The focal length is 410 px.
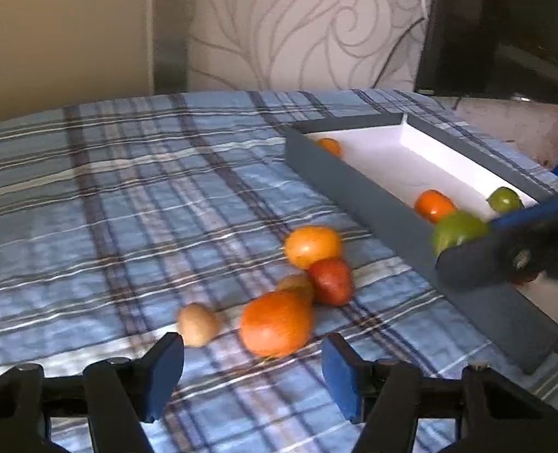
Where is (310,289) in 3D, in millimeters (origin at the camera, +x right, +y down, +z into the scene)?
(19, 37, 243)

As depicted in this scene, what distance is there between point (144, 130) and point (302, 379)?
335 mm

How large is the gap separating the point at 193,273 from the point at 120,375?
176 millimetres

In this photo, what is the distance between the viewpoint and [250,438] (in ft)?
0.56

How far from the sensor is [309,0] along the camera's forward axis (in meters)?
0.65

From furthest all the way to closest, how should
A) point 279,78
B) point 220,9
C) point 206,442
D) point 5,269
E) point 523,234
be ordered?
point 279,78
point 220,9
point 5,269
point 206,442
point 523,234

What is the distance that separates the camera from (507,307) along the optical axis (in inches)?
8.59

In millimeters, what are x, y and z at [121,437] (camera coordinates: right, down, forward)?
(-29, 39, 65)

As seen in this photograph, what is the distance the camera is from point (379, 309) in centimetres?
25.9

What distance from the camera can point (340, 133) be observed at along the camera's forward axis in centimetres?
43.6

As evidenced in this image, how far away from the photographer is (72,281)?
249 millimetres

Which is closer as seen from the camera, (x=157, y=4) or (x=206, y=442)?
(x=206, y=442)

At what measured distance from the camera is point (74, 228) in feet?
0.97

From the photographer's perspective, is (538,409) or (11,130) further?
(11,130)

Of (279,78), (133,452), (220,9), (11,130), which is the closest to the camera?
(133,452)

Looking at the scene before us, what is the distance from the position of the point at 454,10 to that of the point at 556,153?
1.12 meters

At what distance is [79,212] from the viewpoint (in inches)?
12.36

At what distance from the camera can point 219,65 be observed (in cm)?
64.8

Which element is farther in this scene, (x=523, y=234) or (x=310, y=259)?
(x=310, y=259)

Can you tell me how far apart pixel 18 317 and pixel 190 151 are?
25.4 centimetres

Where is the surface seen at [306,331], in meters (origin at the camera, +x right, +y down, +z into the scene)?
(0.015, 0.055, 0.212)

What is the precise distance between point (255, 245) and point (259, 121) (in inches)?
9.61

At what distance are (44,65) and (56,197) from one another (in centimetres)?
26.9
